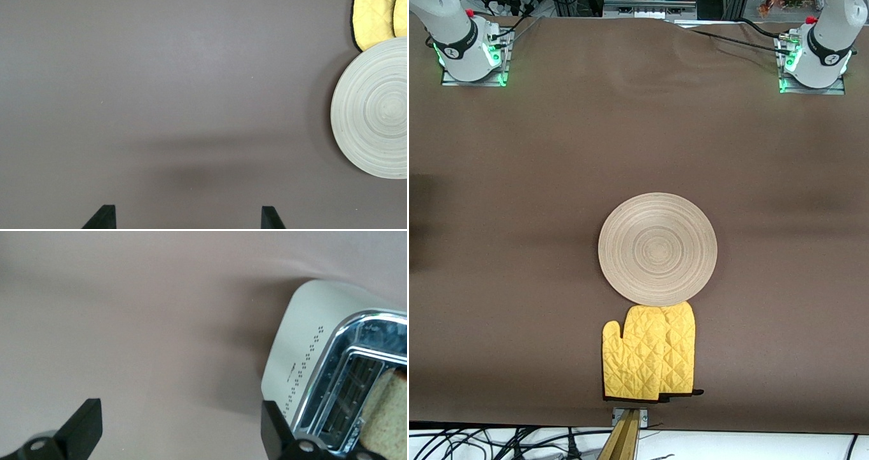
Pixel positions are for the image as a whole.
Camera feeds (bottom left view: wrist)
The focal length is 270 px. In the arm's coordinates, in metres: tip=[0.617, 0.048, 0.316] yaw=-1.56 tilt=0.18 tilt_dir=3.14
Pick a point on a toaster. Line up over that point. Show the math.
Toaster: at (311, 349)
Going straight down, the gripper lands at: (194, 287)
Gap right in the image ≈ 0.152 m
Gap up in the image ≈ -0.050 m
Image right, in the arm's axes = (cos(yaw), sin(yaw)) = (cos(-1.56), sin(-1.56)) = (0.011, -1.000)
Image up, in the arm's axes = (-sin(yaw), cos(yaw)) = (1.000, 0.011)
Move = gap right · image right + gap up · image up = 0.152 · (0.011, -1.000) + (-0.050) · (1.000, 0.011) = (-0.048, -0.153) m
New position = tip + move = (0.617, 0.048) + (-0.048, -0.153) = (0.569, -0.105) m
Length of the move = √((-0.048)² + (-0.153)²) = 0.160 m
Already lined up (within 0.02 m)? 0.160 ≥ 0.02, so no
